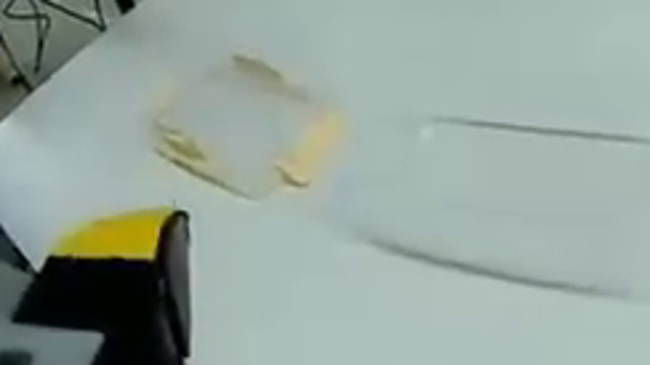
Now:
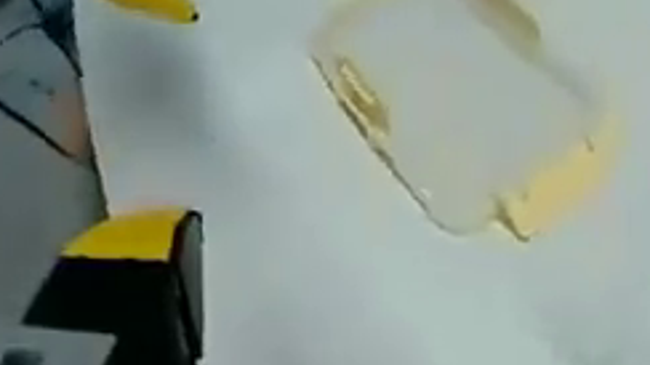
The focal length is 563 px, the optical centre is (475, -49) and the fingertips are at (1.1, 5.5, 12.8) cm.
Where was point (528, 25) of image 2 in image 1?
[296, 87]
